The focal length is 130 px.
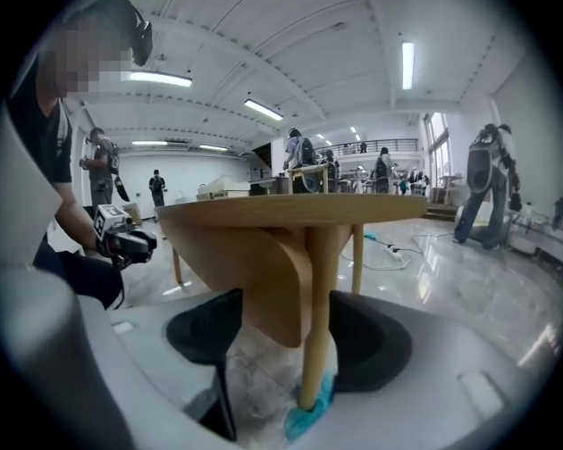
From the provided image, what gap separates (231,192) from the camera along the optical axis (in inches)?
24.21

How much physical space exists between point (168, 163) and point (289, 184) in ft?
19.99

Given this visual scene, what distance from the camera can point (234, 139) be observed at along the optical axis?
4.91m

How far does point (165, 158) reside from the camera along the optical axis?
4.22 metres

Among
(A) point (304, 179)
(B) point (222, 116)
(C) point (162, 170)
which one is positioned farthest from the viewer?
(C) point (162, 170)

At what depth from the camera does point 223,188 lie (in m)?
0.60

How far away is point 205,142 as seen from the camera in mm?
4403

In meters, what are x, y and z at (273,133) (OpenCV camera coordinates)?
(-0.291, -3.405, 4.448)

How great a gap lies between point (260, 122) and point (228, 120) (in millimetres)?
1065

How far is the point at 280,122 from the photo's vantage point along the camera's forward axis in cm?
395.7

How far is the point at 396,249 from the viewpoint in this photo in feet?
2.73

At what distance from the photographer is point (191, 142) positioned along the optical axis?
4.31m

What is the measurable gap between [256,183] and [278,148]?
3.31 meters

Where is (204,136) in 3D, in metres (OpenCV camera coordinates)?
(-2.903, -3.318, 4.115)

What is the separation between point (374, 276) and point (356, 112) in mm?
4319

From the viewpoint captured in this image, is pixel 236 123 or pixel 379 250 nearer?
pixel 379 250

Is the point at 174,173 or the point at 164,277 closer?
the point at 164,277
